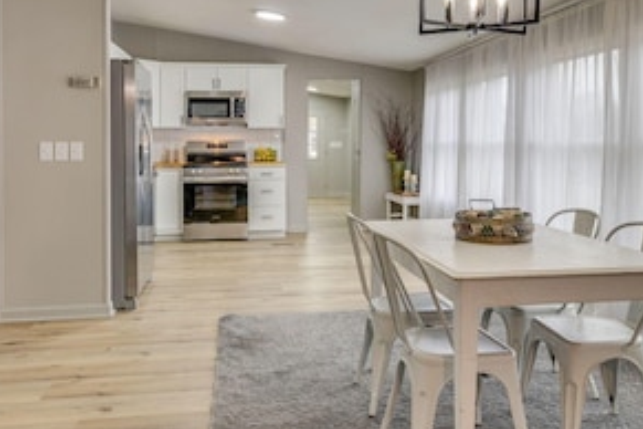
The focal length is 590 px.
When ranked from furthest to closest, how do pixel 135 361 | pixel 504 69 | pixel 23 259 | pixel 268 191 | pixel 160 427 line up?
pixel 268 191, pixel 504 69, pixel 23 259, pixel 135 361, pixel 160 427

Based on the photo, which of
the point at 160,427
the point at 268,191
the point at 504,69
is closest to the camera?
the point at 160,427

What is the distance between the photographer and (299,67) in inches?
303

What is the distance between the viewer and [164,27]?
23.5 ft

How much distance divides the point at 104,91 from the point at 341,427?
276cm

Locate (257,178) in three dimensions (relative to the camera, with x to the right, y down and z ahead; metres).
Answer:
(-0.80, -0.49, 7.36)

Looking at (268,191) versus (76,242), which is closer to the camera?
(76,242)

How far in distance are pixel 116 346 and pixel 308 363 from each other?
1.18 m

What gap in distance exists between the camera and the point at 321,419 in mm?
2666

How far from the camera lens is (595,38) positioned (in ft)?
12.1

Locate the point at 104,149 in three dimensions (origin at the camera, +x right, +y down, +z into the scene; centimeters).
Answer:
(-150, -47, 406)

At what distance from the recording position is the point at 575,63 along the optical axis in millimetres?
3936

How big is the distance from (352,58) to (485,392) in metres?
5.60

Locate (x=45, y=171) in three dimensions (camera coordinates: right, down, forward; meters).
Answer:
(-1.87, -0.31, 4.00)

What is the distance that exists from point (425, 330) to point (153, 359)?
1715mm

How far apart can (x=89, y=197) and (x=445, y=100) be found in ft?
13.8

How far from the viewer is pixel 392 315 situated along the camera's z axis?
2.33 meters

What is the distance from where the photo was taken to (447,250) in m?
2.30

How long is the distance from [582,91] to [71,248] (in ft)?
11.9

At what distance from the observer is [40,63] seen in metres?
3.89

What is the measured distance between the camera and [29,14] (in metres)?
3.83

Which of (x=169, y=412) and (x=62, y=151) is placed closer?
(x=169, y=412)

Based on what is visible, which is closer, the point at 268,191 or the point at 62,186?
the point at 62,186
